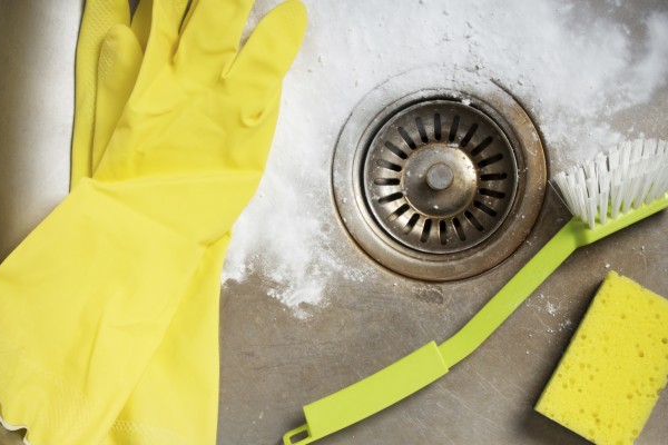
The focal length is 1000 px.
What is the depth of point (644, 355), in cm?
51.0
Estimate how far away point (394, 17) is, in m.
0.524
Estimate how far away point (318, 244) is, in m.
0.529
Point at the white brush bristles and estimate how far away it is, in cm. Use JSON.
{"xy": [624, 178], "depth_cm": 50.2}
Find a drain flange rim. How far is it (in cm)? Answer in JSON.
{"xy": [402, 100], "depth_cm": 52.9}
